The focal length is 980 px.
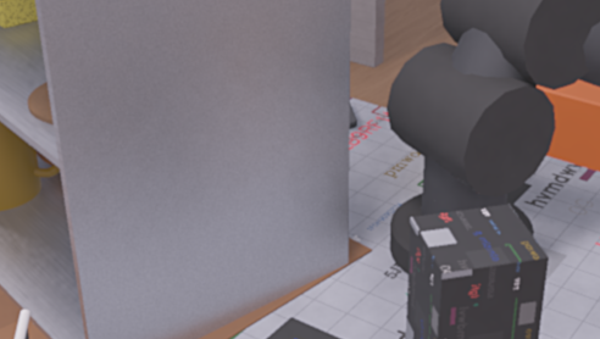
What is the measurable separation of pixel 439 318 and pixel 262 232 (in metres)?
0.267

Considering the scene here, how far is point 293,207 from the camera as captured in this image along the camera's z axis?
0.892 m

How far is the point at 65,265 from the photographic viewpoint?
0.969 meters

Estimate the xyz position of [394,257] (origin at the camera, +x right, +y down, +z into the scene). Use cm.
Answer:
(9.3, 8.7, 96.8)

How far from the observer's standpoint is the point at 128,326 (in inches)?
32.33

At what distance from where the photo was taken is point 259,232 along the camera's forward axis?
0.876 metres

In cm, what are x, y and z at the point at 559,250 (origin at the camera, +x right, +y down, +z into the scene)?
(26.3, 8.3, 98.6)

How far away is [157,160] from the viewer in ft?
2.539

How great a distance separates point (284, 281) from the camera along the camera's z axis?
0.922 m

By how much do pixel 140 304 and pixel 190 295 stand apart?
49mm

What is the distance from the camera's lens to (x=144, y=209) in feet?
2.573

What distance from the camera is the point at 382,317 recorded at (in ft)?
2.954

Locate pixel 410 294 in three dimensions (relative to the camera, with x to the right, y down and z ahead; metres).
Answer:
(0.080, 0.090, 0.712)

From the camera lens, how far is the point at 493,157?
2.838 ft

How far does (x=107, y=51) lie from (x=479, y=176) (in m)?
0.347
